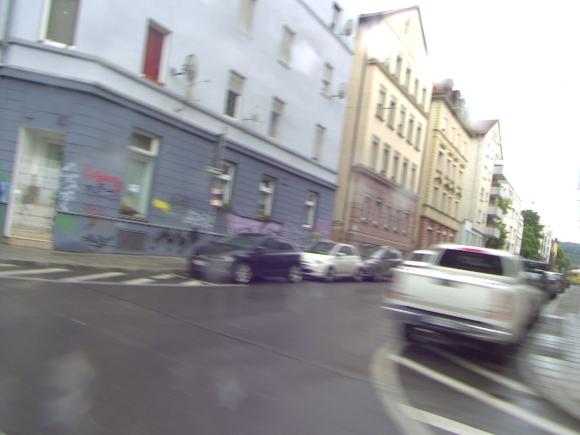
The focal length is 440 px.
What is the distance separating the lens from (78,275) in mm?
10413

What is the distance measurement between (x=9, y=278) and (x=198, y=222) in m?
8.07

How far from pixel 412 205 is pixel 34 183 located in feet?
90.6

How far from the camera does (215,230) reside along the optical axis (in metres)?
17.3

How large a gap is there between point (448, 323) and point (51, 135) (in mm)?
12955

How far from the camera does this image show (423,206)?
38041 mm

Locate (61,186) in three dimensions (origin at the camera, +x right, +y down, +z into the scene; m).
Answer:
(-6.35, -0.80, 12.87)

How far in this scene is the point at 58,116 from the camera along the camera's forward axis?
42.4ft

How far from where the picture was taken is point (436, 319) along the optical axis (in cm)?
626

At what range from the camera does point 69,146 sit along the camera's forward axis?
12953mm

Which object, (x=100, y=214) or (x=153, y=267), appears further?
(x=100, y=214)

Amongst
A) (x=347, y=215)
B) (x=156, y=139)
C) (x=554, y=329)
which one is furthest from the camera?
(x=347, y=215)

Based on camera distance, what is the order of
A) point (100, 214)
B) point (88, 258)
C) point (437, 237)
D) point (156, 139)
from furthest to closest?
point (437, 237)
point (156, 139)
point (100, 214)
point (88, 258)

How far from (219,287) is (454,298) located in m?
6.57

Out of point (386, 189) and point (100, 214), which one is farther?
point (386, 189)

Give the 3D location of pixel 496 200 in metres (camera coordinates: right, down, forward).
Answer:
(29.90, -2.43, 61.80)

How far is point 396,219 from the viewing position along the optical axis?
33.1 m

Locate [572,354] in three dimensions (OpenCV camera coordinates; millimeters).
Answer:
(5073, 2360, 7403)

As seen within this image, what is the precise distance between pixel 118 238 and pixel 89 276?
3451 millimetres

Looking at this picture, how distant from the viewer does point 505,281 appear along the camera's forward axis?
728cm

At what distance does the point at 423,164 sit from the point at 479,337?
34.5 m

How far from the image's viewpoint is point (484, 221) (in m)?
57.4

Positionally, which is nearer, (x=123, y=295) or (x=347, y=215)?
(x=123, y=295)
